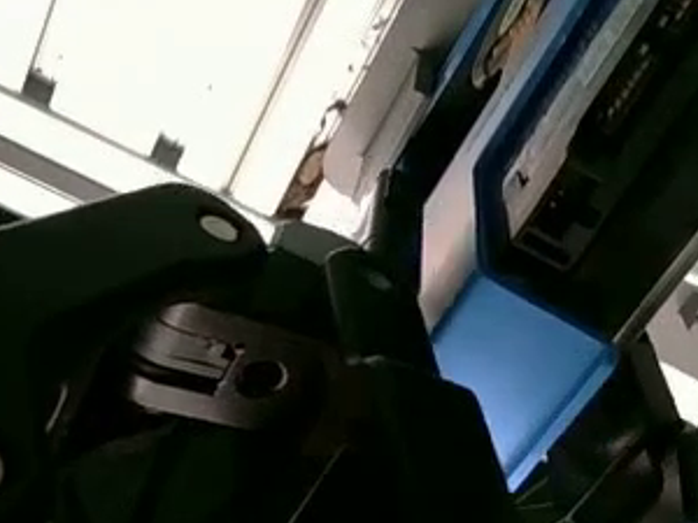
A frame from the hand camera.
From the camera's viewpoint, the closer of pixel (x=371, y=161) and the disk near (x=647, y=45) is the disk near (x=647, y=45).
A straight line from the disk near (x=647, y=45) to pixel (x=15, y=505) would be 82 mm long.
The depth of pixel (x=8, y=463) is 68 mm.
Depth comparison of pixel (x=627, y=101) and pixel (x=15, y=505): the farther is pixel (x=627, y=101).
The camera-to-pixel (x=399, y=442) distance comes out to 85 mm.
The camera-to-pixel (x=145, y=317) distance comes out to 96 mm.
